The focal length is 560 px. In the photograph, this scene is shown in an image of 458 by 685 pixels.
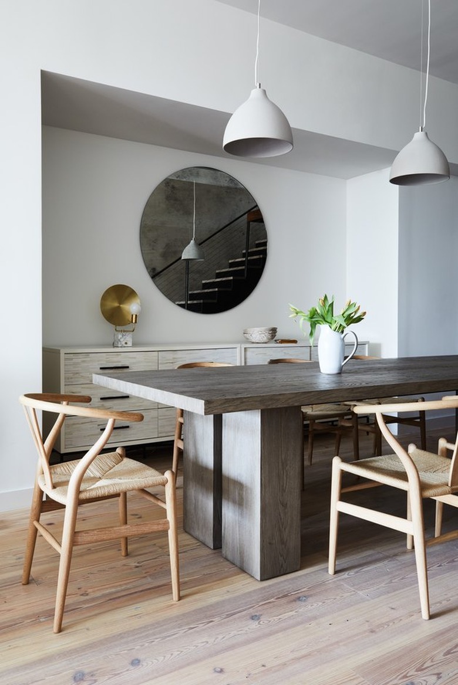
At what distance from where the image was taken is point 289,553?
2.19 metres

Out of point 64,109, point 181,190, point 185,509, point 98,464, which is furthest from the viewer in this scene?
point 181,190

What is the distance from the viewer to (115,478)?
78.5 inches

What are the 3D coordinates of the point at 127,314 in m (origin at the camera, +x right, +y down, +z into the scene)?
(-0.78, -0.22, 4.29)

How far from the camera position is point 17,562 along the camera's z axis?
2.32 m

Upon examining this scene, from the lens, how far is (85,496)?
1.84 m

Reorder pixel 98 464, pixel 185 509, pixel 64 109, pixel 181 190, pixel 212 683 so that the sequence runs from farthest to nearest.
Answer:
1. pixel 181 190
2. pixel 64 109
3. pixel 185 509
4. pixel 98 464
5. pixel 212 683

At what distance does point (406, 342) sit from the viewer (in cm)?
517

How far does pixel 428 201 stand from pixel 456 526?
3.48 metres

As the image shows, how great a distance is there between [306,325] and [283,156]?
157cm

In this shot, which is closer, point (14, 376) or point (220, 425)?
point (220, 425)

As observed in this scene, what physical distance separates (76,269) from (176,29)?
1.76 metres

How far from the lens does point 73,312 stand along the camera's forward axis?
4184mm

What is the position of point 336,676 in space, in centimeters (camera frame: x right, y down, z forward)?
(30, 93, 156)

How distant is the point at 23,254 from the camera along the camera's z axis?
300cm

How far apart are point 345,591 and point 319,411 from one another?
144cm

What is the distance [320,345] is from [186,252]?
7.21 feet

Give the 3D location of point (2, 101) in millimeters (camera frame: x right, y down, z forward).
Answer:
(-1182, -1256, 2932)

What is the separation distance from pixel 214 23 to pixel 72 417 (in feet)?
8.82

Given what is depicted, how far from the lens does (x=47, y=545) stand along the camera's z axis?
2498 mm

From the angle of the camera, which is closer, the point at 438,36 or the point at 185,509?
the point at 185,509

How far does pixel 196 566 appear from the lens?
7.39ft

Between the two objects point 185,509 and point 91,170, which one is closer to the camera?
point 185,509
